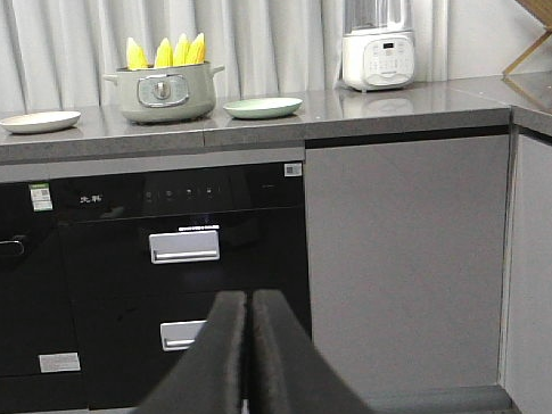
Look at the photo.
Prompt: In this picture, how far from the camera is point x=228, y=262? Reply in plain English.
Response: The depth at point x=228, y=262 is 1.36 metres.

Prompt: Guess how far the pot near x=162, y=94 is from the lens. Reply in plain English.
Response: Relative to the camera, the pot near x=162, y=94 sits at a depth of 1.30 metres.

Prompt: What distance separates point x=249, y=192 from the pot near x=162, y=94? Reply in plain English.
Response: Going straight from point x=249, y=192 to the pot near x=162, y=94 covers 0.31 metres.

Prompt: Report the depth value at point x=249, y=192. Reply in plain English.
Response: The range from the camera to point x=249, y=192 is 1.31 metres.

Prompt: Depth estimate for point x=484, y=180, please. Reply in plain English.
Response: The distance from the camera to point x=484, y=180 is 1.32 metres.

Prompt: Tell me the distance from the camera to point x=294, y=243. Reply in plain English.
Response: Looking through the camera, point x=294, y=243 is about 1.36 metres away.

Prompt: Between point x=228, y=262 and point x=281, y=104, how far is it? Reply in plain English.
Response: The straight-line distance between point x=281, y=104 and point x=228, y=262 is 0.41 metres.

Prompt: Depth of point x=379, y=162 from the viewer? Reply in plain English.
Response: The camera sees point x=379, y=162 at a depth of 1.30 metres.

